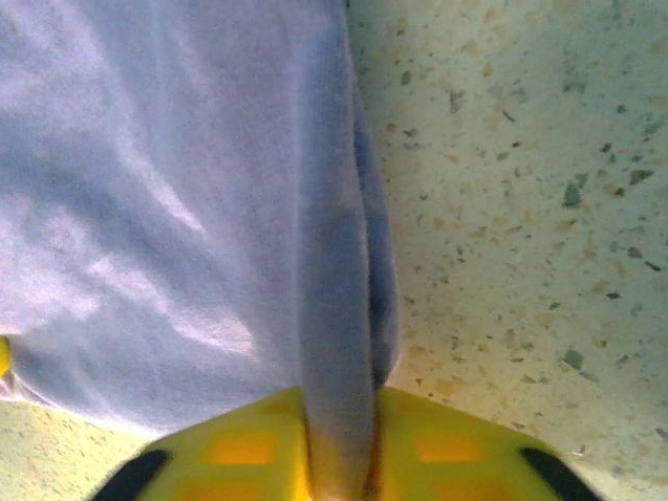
Which of the spot at 105,458 and the spot at 607,152 is the camera farther from? Answer in a sentence.
The spot at 105,458 is further.
Which of the spot at 220,23 and the spot at 113,134 is the camera farther from? Answer in a sentence.
The spot at 113,134 is further.
What depth would a depth sensor at the camera report for the spot at 459,33 in inches? Tell me briefly.
About 2.7 inches from the camera.
Give me the range from the camera to the spot at 310,343. Answer in inches. Tell me briefly.
Maybe 3.3 inches.
What distance separates the spot at 551,121 from the camera in inches? Tell me briefly.
About 2.6 inches from the camera.
